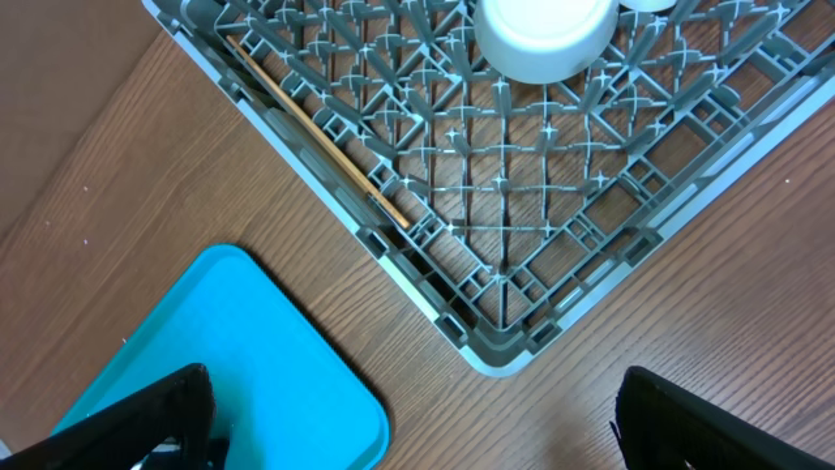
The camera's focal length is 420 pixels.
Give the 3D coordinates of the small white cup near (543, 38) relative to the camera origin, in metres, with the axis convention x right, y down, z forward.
(0.097, -0.146, 0.315)
